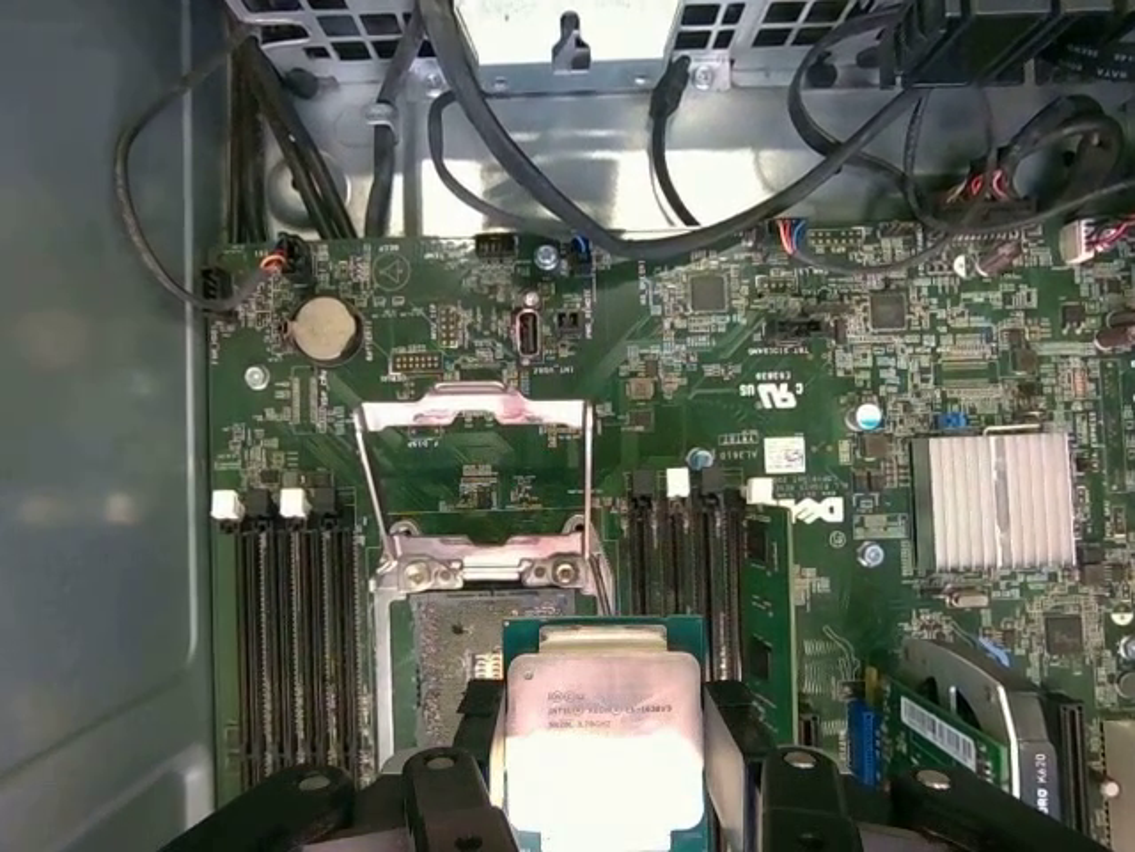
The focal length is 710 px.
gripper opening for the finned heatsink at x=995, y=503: 4.6 centimeters.
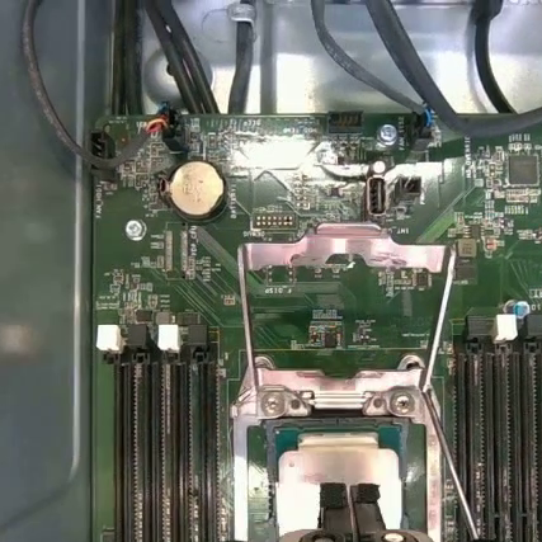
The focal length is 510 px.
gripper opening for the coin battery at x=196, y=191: 2.3 centimeters.
